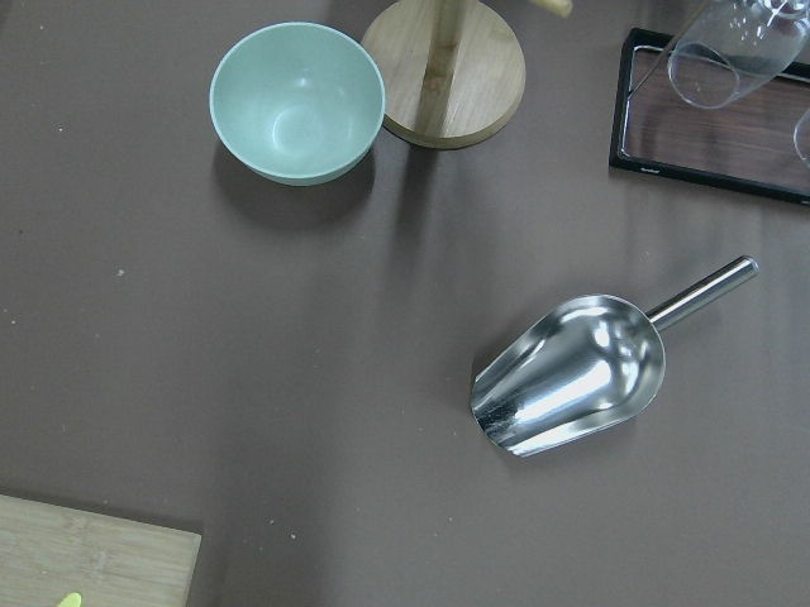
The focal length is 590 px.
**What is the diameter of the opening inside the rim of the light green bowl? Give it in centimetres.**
Approximately 12.9 centimetres.

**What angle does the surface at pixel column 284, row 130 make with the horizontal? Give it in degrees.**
Approximately 7 degrees.

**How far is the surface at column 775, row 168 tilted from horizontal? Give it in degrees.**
Approximately 1 degree.

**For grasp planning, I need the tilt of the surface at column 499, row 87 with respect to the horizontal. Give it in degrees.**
Approximately 2 degrees.

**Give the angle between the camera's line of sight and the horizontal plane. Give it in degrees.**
Approximately 77 degrees.

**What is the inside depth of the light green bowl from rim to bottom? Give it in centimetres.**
Approximately 4.7 centimetres.

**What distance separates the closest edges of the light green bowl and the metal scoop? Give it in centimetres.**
Approximately 18.0 centimetres.

